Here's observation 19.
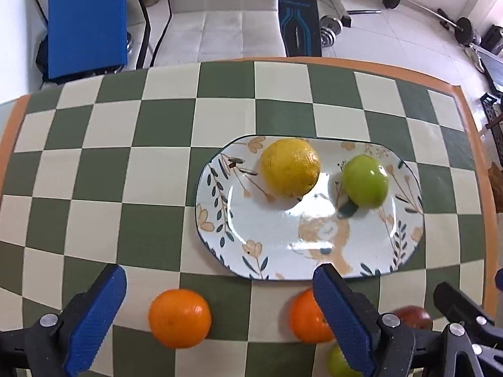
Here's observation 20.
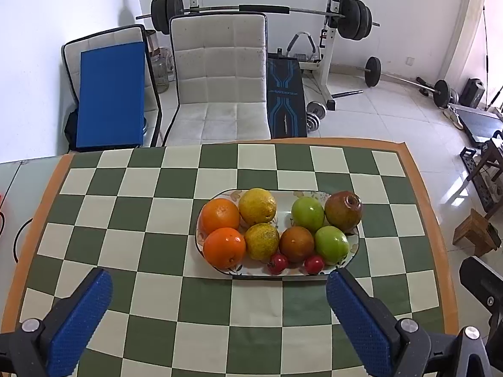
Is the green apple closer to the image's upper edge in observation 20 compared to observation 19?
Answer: No
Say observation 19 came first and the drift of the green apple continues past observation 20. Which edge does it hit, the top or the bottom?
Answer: The bottom
